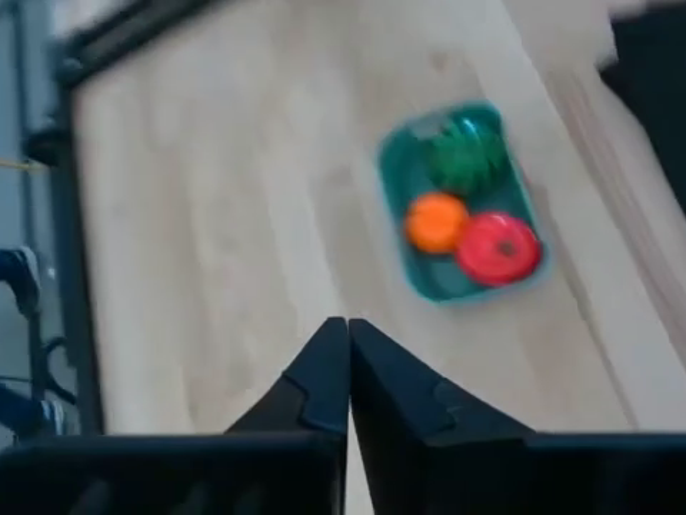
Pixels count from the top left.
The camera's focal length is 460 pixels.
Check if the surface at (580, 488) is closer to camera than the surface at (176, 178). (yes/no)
Yes.

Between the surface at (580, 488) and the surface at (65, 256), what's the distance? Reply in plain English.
60.8 centimetres

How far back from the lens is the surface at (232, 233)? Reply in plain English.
That's 47.6 centimetres.

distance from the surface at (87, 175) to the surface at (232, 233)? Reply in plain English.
It comes to 23.6 centimetres.

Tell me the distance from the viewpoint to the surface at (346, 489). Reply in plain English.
Roughly 39.2 centimetres from the viewpoint.

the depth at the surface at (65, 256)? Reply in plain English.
About 53.2 centimetres from the camera.

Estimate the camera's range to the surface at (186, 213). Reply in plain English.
50.0 centimetres, roughly.

